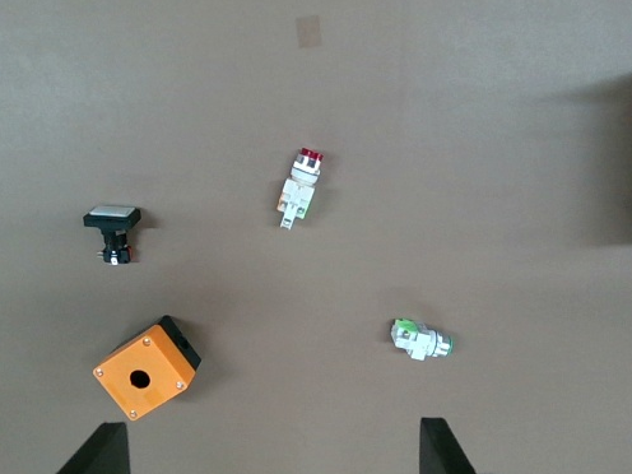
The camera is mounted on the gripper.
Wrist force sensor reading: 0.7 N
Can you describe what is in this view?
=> An orange and black box with a round hole, a black part with a light rectangular top, and two small white and green parts lie on a plain grey-brown surface, with two dark gripper fingers at the bottom edge.
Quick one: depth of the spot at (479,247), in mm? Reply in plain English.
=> The depth is 540 mm.
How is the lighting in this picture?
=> Fairly even, with soft shadows
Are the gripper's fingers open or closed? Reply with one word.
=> Open
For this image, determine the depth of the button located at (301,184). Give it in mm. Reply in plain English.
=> Roughly 497 mm from the viewpoint.
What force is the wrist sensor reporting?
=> The wrist sensor is reporting 0.7 N.
